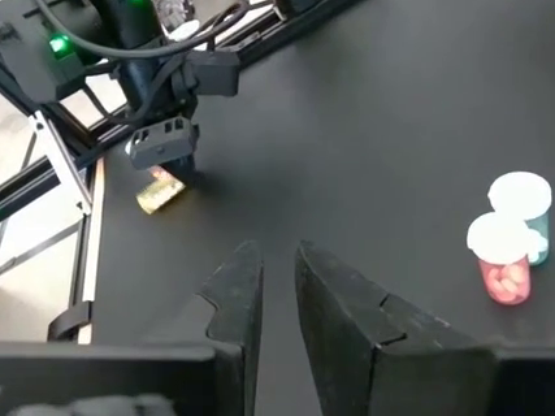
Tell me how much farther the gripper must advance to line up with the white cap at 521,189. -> 10.3 cm
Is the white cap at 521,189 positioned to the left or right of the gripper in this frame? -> right
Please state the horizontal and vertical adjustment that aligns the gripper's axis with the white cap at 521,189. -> right by 13.6 cm; down by 2.1 cm
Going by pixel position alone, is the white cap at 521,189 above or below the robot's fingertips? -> above
